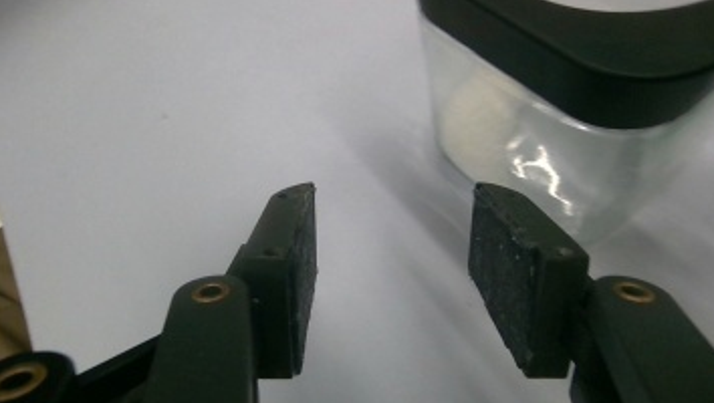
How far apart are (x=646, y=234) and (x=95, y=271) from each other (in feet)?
0.669

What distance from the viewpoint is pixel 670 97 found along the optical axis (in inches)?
2.95

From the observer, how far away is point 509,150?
0.515 feet

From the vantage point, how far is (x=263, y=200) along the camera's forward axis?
0.176 m

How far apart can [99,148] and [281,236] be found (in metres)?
0.181

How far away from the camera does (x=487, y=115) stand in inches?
6.47

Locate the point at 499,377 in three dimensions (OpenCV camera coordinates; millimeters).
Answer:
(41, 50, 125)

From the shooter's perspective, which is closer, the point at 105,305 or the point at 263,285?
the point at 263,285

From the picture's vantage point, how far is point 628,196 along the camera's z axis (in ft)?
0.460

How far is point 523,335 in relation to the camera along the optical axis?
7.8 cm

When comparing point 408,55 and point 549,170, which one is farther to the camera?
point 408,55

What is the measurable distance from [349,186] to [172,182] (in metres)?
0.083

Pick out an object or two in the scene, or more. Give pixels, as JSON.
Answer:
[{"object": "jar", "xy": [561, 138]}]

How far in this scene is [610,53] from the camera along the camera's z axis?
0.075 meters

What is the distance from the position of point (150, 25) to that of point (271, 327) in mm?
245

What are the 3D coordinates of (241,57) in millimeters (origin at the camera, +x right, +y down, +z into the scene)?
(-59, -73, 221)

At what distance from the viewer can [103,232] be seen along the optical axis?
19.0 cm
